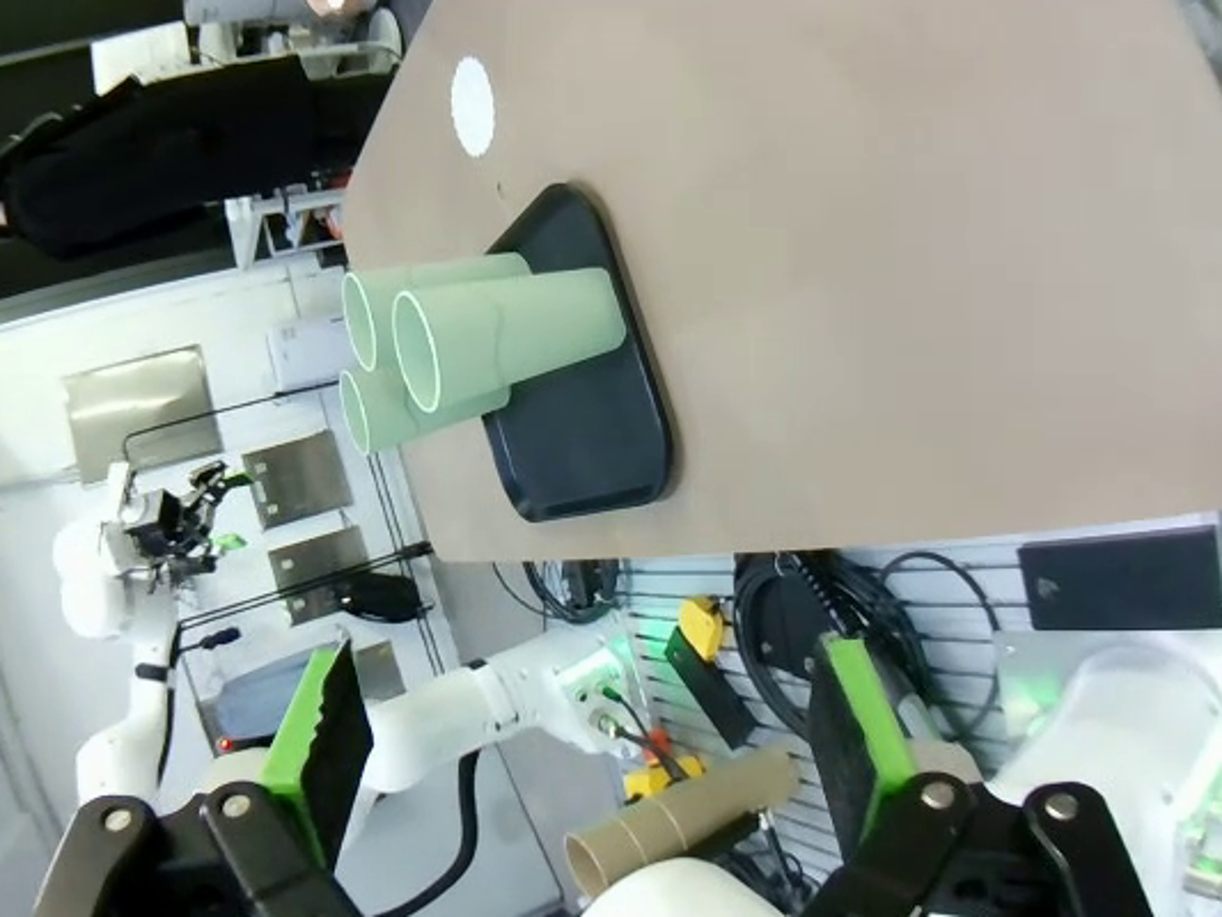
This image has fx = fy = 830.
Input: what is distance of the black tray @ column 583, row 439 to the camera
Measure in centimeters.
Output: 72.9 centimetres
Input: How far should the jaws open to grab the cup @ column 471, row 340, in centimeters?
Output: 7.1 centimetres
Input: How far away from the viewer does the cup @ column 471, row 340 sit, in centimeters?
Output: 54.7 centimetres
